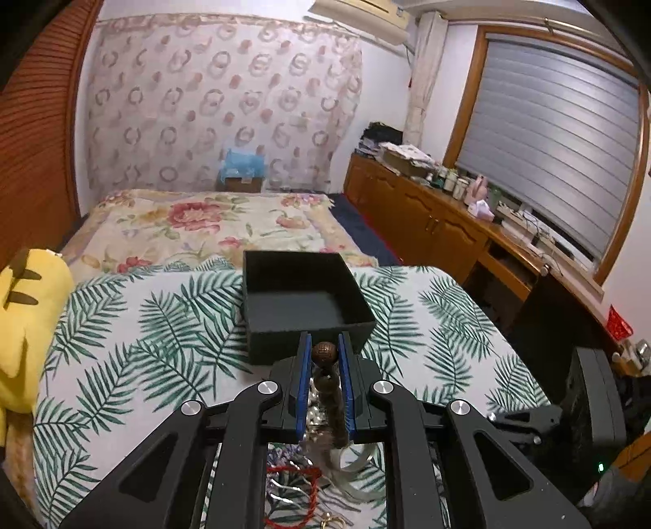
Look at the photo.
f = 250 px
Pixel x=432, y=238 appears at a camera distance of 147.7 centimeters.
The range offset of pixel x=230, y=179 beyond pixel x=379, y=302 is 132.9 centimeters.
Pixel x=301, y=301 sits 33.0 centimeters from the camera.
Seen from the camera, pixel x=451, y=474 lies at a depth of 4.8 centimeters.
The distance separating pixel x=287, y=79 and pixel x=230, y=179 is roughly 94.3 centimeters.
